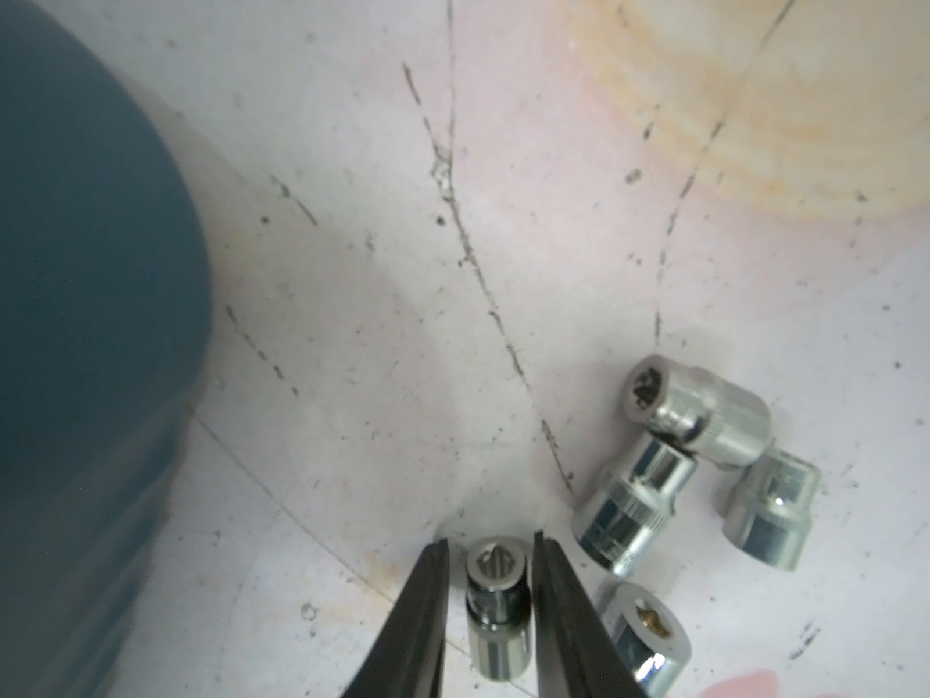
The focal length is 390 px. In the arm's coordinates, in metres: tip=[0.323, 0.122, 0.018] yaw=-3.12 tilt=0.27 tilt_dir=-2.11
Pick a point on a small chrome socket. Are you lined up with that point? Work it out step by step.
Small chrome socket: at (499, 609)
Where the gripper would land: (488, 565)
Error right in the picture ≈ 0.001 m
Error up in the picture ≈ -0.003 m
Picture right, in the arm's axes = (cos(yaw), sin(yaw)) = (cos(-3.12), sin(-3.12)) = (-1.000, -0.022)
Picture up, in the arm's axes = (-sin(yaw), cos(yaw)) = (0.022, -1.000)
Move = error right × picture right + error up × picture up = 0.001 × (-1.000, -0.022) + (-0.003) × (0.022, -1.000) = (-0.001, 0.003) m
New position = tip + move = (0.323, 0.122) + (-0.001, 0.003) = (0.322, 0.125) m
Length of the move = √((-0.001)² + 0.003²) = 0.003 m
Lined up (within 0.02 m)? 0.003 < 0.02, so yes
